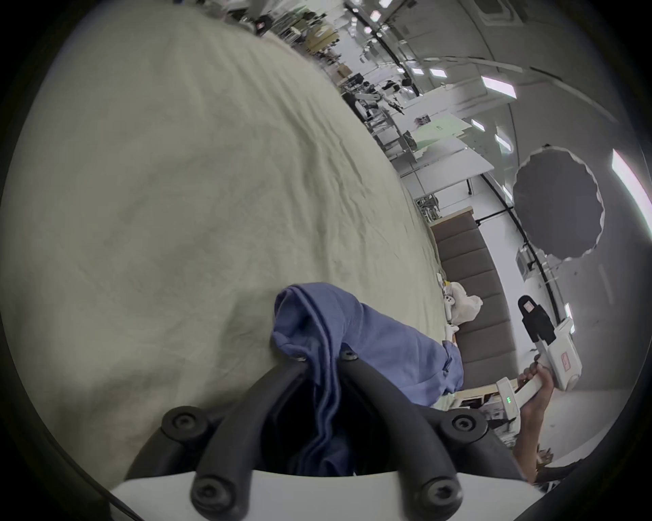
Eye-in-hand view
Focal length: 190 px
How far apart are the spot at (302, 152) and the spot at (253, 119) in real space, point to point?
Just about 2.6 inches.
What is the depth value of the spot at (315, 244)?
Roughly 6.1 inches.
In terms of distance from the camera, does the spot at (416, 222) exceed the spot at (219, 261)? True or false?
true
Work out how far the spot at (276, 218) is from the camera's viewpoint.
Roughly 5.0 inches from the viewpoint.
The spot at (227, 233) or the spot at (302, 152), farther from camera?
The more distant is the spot at (302, 152).
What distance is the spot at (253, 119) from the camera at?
5.3 inches from the camera.
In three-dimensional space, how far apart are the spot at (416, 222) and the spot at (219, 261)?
Around 33.0 inches.
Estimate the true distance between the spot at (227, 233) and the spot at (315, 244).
Straight line: 3.0 inches.
